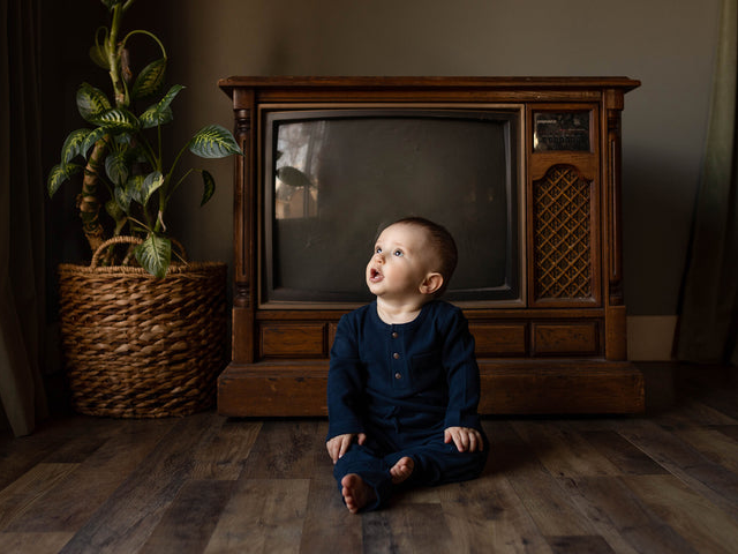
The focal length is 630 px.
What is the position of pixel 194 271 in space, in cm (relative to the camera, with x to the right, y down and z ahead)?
(-48, -1, 172)

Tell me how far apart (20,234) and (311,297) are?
31.7 inches

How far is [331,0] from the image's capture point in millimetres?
2281

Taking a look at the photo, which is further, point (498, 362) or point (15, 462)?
point (498, 362)

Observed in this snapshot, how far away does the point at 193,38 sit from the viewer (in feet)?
7.47

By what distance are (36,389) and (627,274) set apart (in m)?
2.03

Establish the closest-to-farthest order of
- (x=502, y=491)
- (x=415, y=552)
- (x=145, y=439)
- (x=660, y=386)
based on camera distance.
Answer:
(x=415, y=552), (x=502, y=491), (x=145, y=439), (x=660, y=386)

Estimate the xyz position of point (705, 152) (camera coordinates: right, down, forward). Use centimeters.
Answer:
(125, -46, 234)

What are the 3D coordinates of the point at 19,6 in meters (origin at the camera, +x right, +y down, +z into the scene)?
(-0.95, -0.73, 1.69)

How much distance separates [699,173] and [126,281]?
6.75 ft

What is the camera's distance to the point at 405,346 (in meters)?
1.32

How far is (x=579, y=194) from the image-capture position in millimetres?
1723

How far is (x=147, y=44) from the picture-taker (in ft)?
7.39

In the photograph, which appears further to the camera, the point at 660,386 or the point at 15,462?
the point at 660,386

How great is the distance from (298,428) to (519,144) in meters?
0.96

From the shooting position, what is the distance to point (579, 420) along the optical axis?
1673mm

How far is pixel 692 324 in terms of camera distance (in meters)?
2.34

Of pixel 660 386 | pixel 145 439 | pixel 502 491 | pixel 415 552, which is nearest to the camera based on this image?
pixel 415 552

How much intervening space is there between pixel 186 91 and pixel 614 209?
5.04 ft

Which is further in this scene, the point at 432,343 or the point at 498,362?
the point at 498,362

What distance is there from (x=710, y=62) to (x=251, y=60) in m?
1.70

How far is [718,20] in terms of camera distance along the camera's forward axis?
2.32 meters

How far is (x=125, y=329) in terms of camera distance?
64.7 inches
